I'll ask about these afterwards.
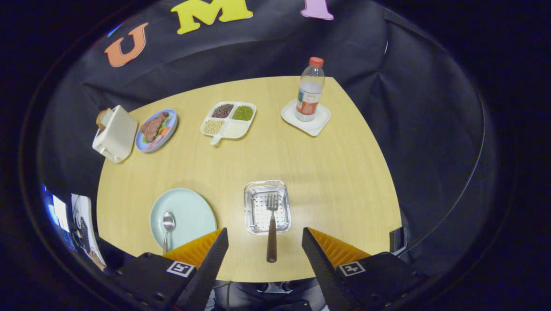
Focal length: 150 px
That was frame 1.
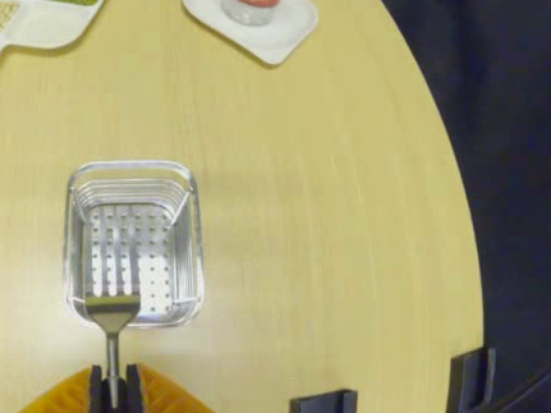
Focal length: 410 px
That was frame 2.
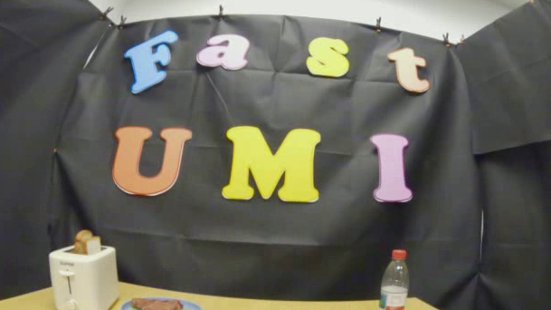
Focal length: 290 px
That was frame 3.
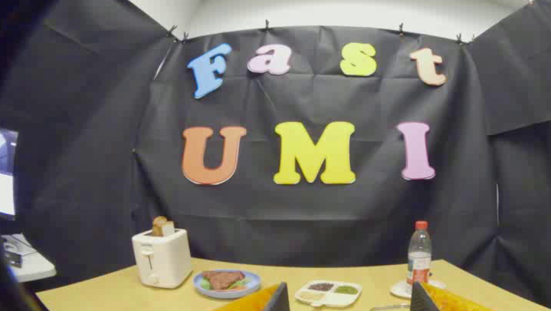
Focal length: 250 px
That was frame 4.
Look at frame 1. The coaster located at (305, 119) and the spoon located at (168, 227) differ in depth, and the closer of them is the spoon.
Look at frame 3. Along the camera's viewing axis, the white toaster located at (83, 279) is 47 cm out.
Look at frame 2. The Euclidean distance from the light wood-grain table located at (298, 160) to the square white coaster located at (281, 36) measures 16 cm.
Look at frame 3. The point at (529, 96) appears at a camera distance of 75 cm.
